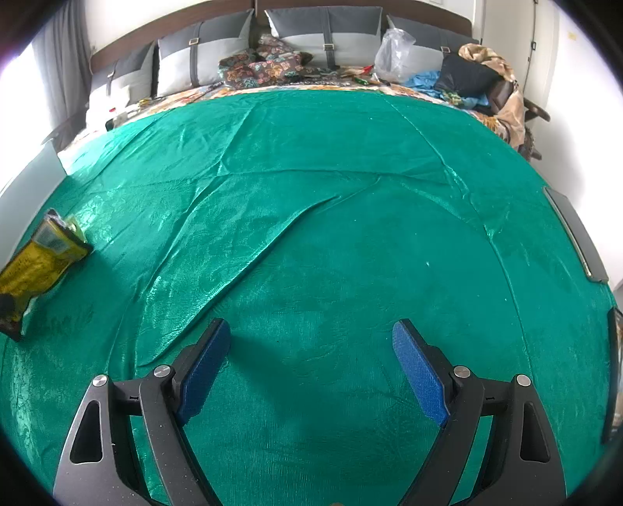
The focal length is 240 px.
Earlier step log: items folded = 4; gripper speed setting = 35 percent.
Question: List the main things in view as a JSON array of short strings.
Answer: ["green sheet", "grey pillows", "yellow packet", "clear plastic bag", "grey curtain", "pile of fabric", "gripper jaws"]

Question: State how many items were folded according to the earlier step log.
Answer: 4 items

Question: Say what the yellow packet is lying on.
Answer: The green sheet

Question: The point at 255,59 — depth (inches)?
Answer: 32.7 inches

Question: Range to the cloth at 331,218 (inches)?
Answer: 6.7 inches

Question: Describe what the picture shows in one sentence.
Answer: A two-jawed gripper with blue pads is held over a wrinkled green sheet spread on a bed, with grey pillows and heaped fabrics at the far end and a yellow packet at the left.

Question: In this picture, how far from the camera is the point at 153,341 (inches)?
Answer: 4.5 inches

